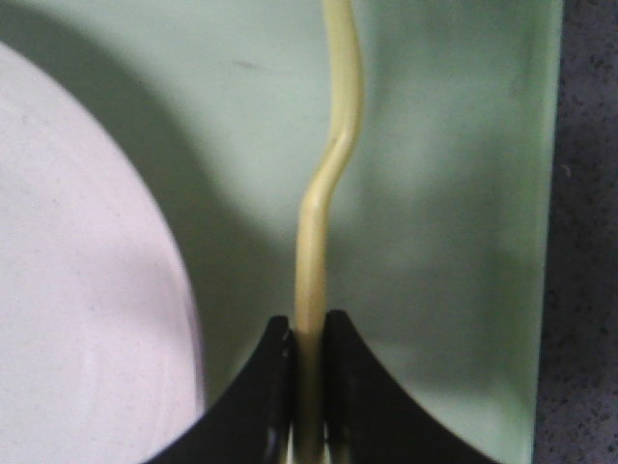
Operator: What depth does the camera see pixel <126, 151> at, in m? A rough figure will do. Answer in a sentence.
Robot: The camera is separated from pixel <126, 151> by 0.14 m.
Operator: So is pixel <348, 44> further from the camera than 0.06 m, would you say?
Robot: Yes
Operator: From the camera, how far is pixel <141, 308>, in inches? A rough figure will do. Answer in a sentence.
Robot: The depth of pixel <141, 308> is 6 in.
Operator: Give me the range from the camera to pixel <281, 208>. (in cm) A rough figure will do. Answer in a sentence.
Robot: The z-distance from the camera to pixel <281, 208> is 14 cm.
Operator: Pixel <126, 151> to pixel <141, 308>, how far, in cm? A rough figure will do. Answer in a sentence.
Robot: Measured in 3D, the distance from pixel <126, 151> to pixel <141, 308> is 5 cm.
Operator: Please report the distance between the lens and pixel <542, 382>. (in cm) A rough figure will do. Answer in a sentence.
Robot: The z-distance from the camera to pixel <542, 382> is 14 cm.
